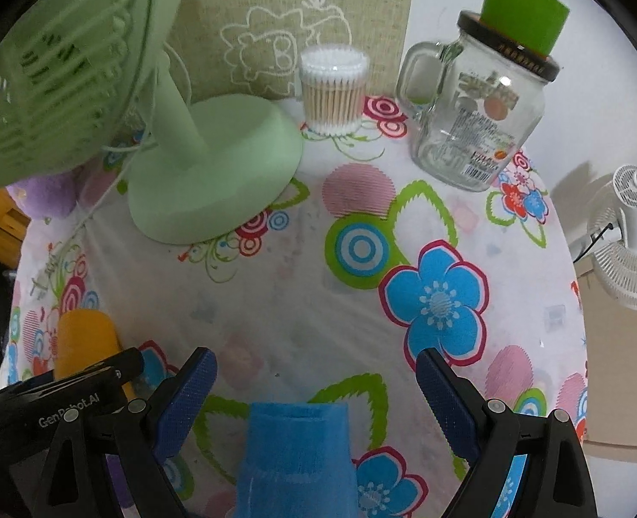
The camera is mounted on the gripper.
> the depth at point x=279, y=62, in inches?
It's about 8.5 in away.
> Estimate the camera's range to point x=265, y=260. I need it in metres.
Its depth is about 0.182 m.
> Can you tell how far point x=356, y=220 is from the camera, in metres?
The camera is 0.191 m from point x=356, y=220.
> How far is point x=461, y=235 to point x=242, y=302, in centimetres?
approx 17.2 cm
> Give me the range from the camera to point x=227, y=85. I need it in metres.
Looks like 0.232 m.
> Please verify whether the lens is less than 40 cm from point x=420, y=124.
yes
